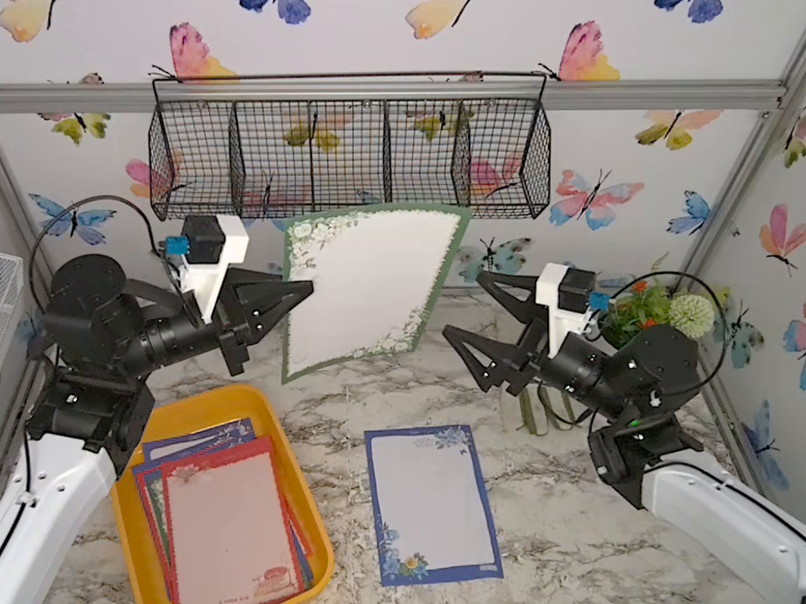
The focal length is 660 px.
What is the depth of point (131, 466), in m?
0.990
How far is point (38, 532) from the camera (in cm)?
46.3
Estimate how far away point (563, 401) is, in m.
1.074
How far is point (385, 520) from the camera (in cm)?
94.4
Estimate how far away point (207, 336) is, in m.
0.583
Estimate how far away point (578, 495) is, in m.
0.975
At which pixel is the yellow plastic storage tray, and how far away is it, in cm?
(230, 405), 99.9 cm
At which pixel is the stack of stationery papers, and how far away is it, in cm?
(217, 507), 129.5 cm
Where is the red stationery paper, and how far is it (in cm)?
(221, 505), 130.1 cm
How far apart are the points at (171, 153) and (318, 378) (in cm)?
42.5
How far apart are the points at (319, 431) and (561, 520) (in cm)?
38.2
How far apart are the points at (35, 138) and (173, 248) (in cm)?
65.5
